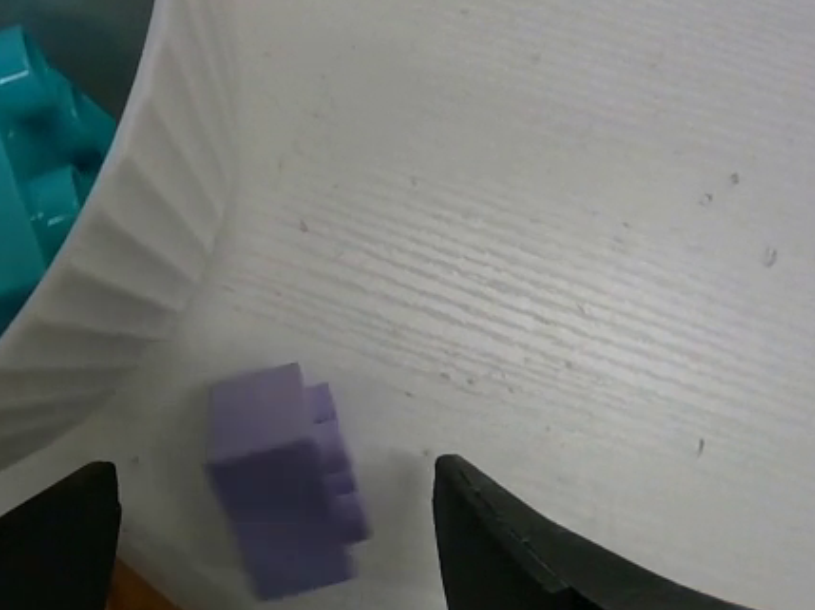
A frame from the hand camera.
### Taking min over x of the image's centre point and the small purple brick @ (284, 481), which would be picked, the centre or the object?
The object.

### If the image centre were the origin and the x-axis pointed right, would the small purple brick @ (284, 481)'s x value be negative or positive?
Negative.

